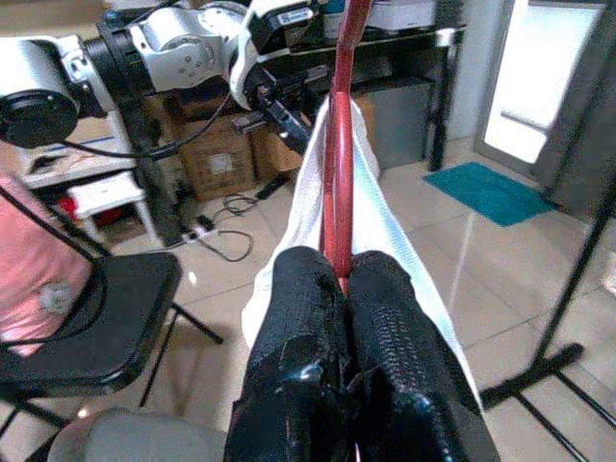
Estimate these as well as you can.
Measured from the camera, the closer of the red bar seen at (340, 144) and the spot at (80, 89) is the red bar seen at (340, 144).
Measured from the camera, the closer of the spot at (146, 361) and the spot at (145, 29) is the spot at (145, 29).
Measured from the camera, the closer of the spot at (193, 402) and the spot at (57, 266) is the spot at (57, 266).
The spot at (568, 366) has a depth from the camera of 994 millimetres.
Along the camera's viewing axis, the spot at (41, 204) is 905 millimetres out.
